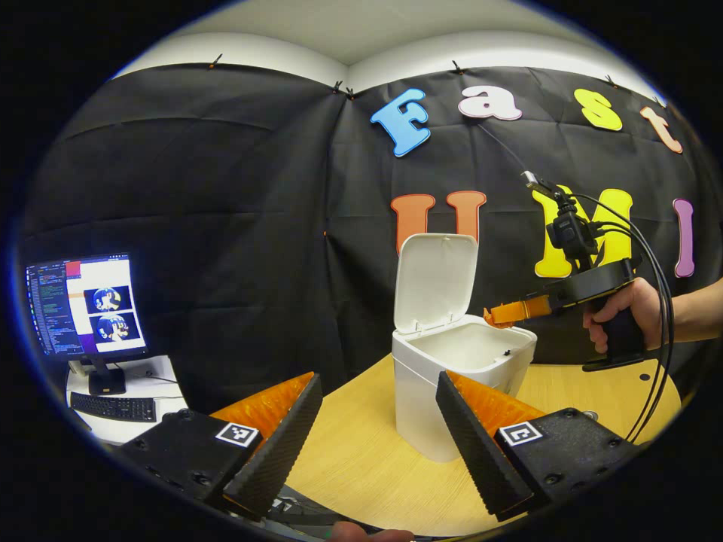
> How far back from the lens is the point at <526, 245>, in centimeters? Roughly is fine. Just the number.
58
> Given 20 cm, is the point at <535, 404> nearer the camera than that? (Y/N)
N.
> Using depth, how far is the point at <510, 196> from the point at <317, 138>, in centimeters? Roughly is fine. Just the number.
79
